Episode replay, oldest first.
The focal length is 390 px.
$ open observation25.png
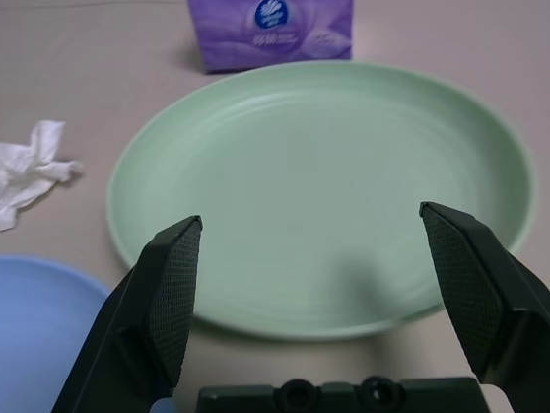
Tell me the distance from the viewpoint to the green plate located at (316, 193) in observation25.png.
Approx. 21.1 cm.

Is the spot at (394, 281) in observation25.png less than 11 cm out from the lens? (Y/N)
N.

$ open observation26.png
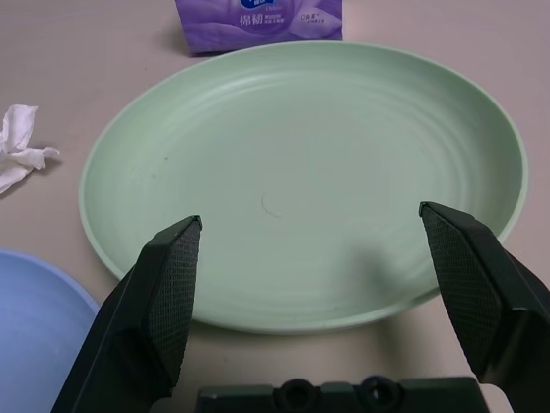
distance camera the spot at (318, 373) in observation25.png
Approx. 14.5 cm.

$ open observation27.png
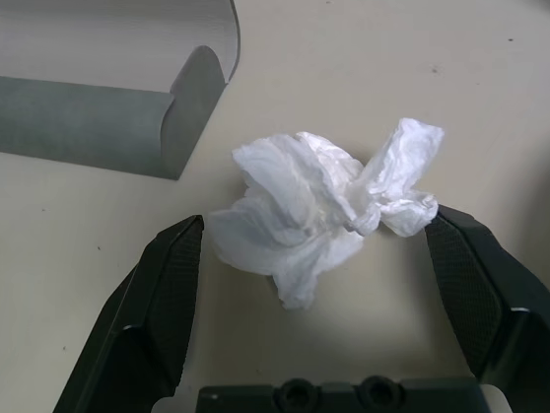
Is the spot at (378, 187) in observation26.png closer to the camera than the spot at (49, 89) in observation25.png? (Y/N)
Y.

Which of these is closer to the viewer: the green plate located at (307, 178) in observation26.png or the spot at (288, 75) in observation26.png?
The green plate located at (307, 178) in observation26.png.

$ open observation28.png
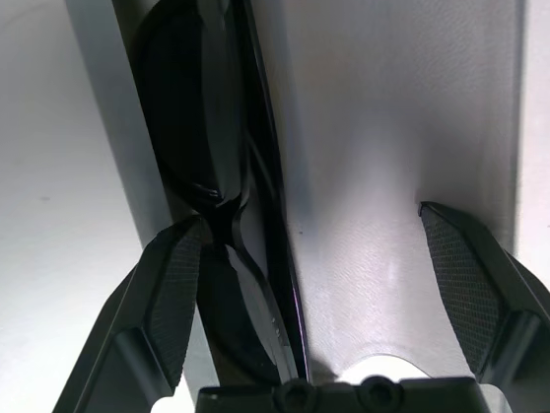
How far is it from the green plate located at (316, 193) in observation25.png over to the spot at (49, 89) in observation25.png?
Approx. 27.4 cm.

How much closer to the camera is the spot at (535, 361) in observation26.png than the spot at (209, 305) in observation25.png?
9.2 cm.

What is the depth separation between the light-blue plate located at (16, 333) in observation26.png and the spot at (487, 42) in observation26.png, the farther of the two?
Approx. 13.5 cm.

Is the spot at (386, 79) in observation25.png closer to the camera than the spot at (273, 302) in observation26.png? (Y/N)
N.

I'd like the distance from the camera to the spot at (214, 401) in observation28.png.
Approx. 6.7 cm.

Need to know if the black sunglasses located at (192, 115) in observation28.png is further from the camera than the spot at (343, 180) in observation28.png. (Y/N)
N.

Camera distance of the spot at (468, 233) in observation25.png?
Approx. 9.6 cm.

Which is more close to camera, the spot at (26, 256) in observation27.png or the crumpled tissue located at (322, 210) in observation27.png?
The crumpled tissue located at (322, 210) in observation27.png.

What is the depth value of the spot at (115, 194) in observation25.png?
Approx. 18.8 cm.

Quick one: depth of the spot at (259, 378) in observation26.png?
Approx. 13.8 cm.

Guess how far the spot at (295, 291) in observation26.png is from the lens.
Approx. 15.4 cm.

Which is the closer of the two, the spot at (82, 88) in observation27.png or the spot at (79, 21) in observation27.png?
The spot at (82, 88) in observation27.png.

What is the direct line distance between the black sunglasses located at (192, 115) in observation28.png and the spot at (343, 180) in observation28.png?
Approx. 5.6 cm.

